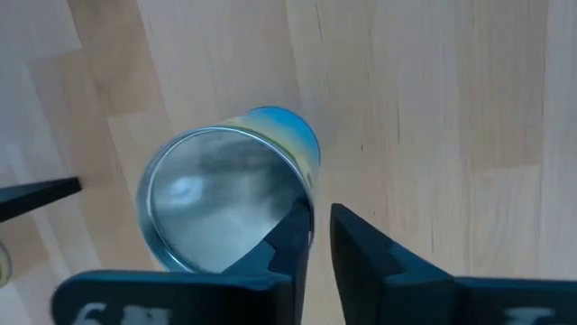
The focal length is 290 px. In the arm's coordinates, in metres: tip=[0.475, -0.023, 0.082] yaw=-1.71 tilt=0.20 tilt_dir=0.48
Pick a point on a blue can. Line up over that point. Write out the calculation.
Blue can: at (225, 199)
Where the gripper would land: (322, 171)
Offset right in the picture ≈ -0.040 m
Offset up in the picture ≈ 0.002 m
Picture right, in the arm's axes = (cos(yaw), sin(yaw)) = (cos(-1.71), sin(-1.71)) = (-0.139, -0.990)
Picture up, in the arm's axes = (-sin(yaw), cos(yaw)) = (0.990, -0.139)
Move = offset right * picture right + offset up * picture up = -0.040 * (-0.139, -0.990) + 0.002 * (0.990, -0.139) = (0.008, 0.039) m
New position = tip + move = (0.475, -0.023) + (0.008, 0.039) = (0.483, 0.016) m
Length of the move = sqrt(0.008^2 + 0.039^2) = 0.040 m
Lined up already (within 0.02 m)? 0.040 >= 0.02, so no
